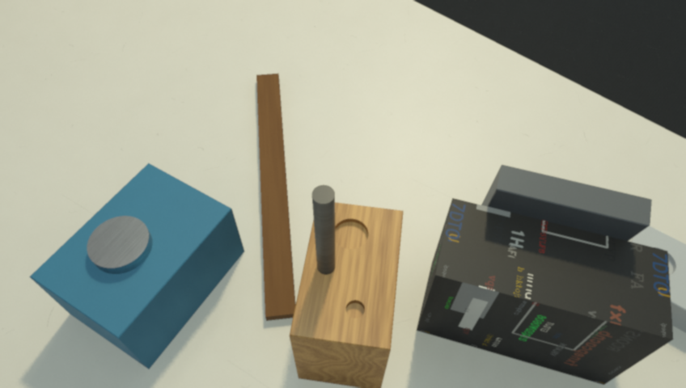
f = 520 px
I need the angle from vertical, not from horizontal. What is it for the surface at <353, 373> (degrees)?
0°.

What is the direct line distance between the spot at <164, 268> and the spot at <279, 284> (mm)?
75mm.

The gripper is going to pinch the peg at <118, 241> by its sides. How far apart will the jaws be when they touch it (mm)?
33mm.

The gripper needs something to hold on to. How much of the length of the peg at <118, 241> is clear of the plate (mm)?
7mm.

